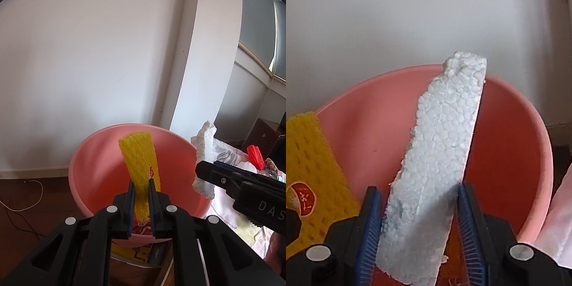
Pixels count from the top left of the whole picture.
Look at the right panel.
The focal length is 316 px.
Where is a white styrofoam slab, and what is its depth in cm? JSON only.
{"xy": [434, 169], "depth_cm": 12.3}
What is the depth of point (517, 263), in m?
0.073
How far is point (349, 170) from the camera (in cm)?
31.5
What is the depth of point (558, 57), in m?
0.611
